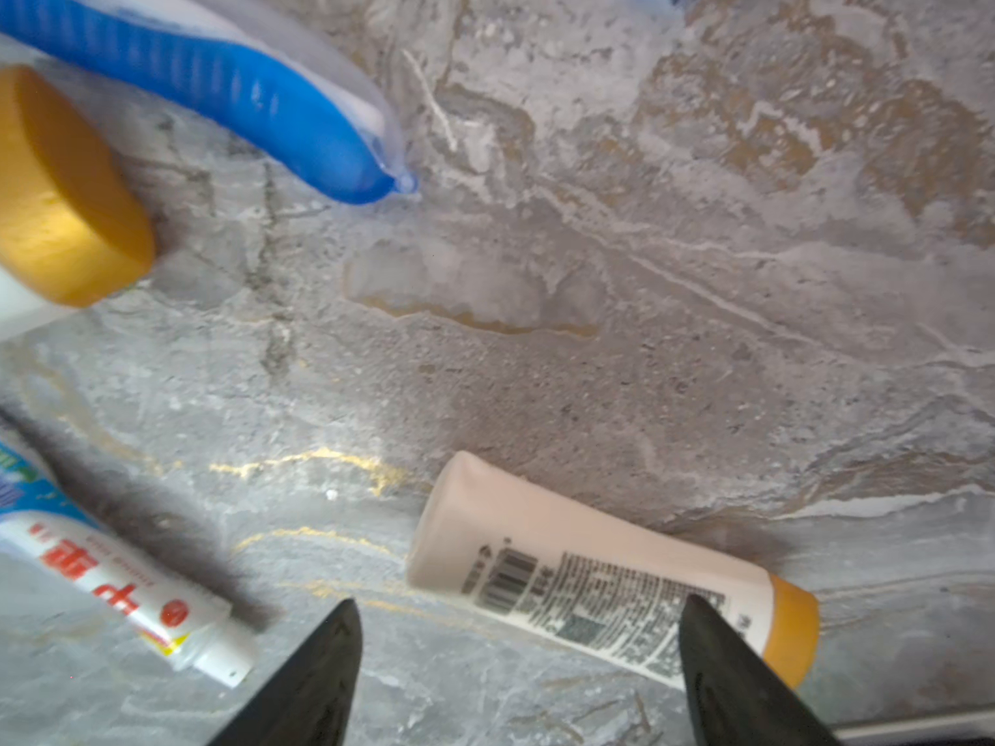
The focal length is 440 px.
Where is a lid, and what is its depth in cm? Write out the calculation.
Position in the image: (226, 660)
Edges: (209, 640), (252, 667)
Apparent span = √((252 - 209)² + (667 - 640)²) = 51 px
True span ≈ 1.6 cm
Depth = focal length × true span / apparent span = 440 × 1.6 / 51 = 13.8 cm
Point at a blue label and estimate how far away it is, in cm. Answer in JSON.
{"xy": [9, 479], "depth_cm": 11.2}
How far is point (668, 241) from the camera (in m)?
0.123
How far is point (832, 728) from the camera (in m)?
0.061
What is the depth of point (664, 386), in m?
0.132
